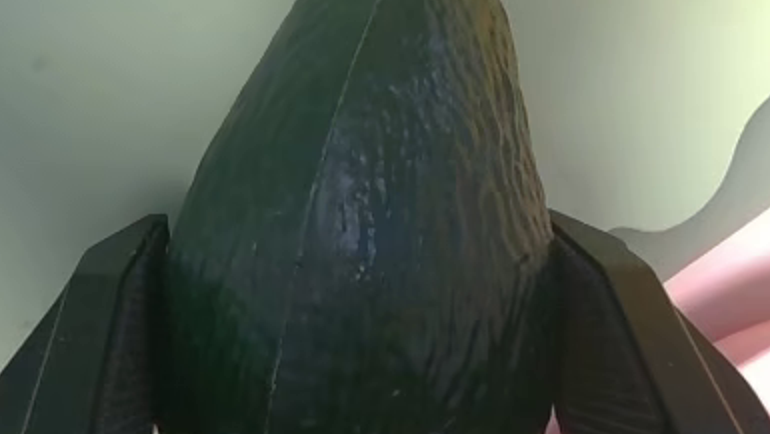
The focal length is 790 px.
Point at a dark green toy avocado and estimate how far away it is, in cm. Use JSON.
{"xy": [357, 363], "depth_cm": 9.1}
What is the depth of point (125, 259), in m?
0.106
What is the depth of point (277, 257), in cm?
9.3
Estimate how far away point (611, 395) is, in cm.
9.5
